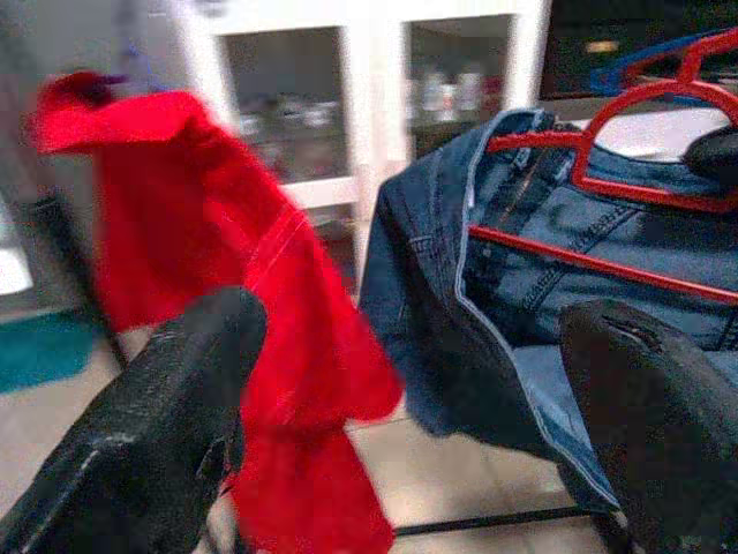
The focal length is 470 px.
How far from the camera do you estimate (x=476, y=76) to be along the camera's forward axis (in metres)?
1.065

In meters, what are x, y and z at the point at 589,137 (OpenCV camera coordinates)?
(0.118, -0.078, 0.259)

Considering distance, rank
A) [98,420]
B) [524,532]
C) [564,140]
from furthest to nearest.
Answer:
1. [524,532]
2. [564,140]
3. [98,420]

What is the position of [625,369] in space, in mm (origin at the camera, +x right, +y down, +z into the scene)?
(42, 15, 79)

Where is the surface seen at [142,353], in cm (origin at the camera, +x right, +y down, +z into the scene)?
(-3.6, 1.1, 7.1)

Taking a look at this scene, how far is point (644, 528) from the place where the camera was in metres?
0.074

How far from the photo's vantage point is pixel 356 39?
2.952 ft

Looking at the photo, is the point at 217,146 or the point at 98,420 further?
the point at 217,146

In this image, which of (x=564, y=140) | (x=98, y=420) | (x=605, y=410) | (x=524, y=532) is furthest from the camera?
(x=524, y=532)

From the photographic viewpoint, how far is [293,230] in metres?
0.307

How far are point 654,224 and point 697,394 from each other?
10.46 inches

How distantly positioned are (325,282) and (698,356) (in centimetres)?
25.3

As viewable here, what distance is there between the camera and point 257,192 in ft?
1.031

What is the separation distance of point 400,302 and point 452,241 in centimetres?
8.9

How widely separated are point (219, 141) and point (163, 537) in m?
0.287

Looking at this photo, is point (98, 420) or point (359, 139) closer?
point (98, 420)

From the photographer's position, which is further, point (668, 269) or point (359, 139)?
point (359, 139)

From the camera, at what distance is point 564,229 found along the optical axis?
1.037 ft

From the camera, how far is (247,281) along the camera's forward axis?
336 mm

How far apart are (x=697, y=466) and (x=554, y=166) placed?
27.6 cm

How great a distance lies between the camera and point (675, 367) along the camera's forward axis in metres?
0.070

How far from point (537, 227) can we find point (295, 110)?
823mm

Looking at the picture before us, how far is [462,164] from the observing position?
0.987ft
